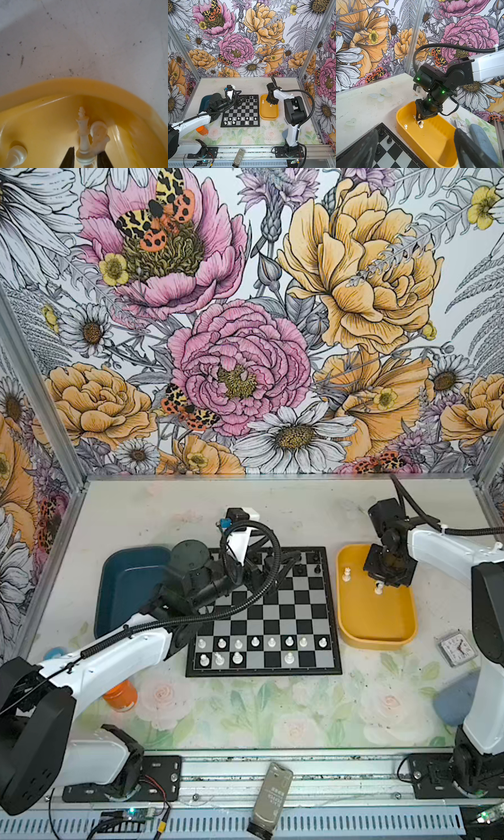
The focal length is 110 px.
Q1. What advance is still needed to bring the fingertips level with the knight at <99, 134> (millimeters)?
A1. The fingertips would draw level with the knight at <99, 134> after a forward move of 6 mm.

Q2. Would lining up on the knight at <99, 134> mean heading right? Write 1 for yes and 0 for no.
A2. 1

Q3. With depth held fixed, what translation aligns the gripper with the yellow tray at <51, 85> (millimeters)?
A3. To face the yellow tray at <51, 85> head-on, the hand should translate 12 mm left and 71 mm up.

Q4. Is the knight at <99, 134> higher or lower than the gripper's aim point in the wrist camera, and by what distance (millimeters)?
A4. The TCP, moving up or down in the tool frame to center on the knight at <99, 134>, needs to go 14 mm up.

